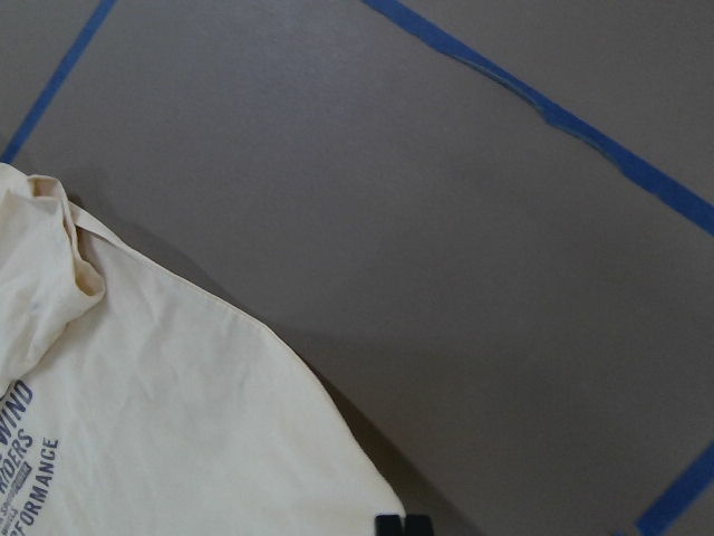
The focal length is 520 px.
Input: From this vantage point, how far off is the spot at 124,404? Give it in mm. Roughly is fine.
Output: about 288 mm
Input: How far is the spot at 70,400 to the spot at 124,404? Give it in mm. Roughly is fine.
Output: about 37 mm
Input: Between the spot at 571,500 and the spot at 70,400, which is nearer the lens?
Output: the spot at 571,500
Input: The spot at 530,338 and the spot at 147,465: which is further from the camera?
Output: the spot at 147,465
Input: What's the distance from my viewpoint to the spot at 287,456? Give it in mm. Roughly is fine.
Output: about 237 mm
